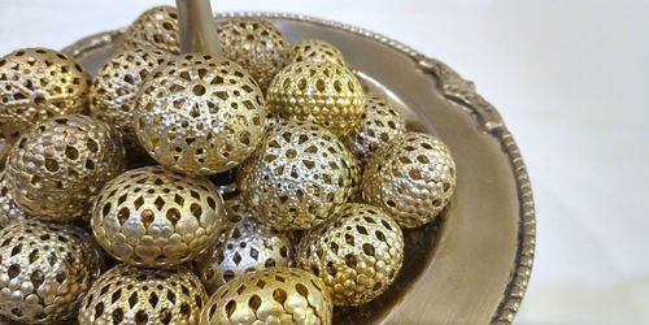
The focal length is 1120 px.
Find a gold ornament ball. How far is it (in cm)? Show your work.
Position in the image: (157, 217)
Endpoints: (91, 220), (223, 213)
Span in the image = sqrt((223 - 91)^2 + (220 - 213)^2) = 132 px
Real span: about 4.3 cm
Distance = focal length * real span / span in the image = 1120 * 4.3 / 132 = 36.5 cm
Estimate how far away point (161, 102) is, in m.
0.362
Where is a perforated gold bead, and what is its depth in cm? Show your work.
Position in the image: (410, 178)
Endpoints: (377, 206), (447, 148)
Span in the image = sqrt((447 - 377)^2 + (206 - 148)^2) = 91 px
Real span: about 3.3 cm
Distance = focal length * real span / span in the image = 1120 * 3.3 / 91 = 40.6 cm
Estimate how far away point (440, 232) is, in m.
0.424
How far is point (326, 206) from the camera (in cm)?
38.2
